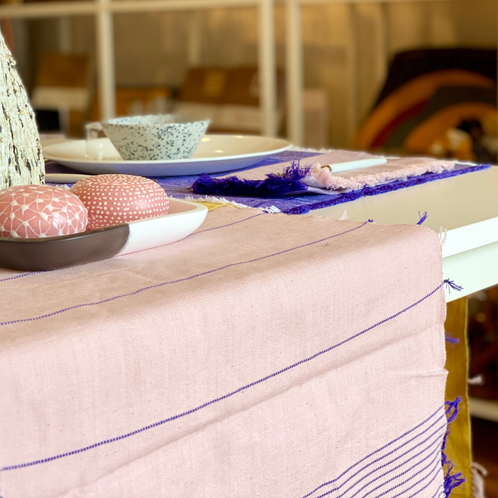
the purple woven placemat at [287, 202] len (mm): 438
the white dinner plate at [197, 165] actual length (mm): 273
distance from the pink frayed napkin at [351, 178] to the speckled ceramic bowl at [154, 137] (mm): 240
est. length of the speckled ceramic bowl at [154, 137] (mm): 106
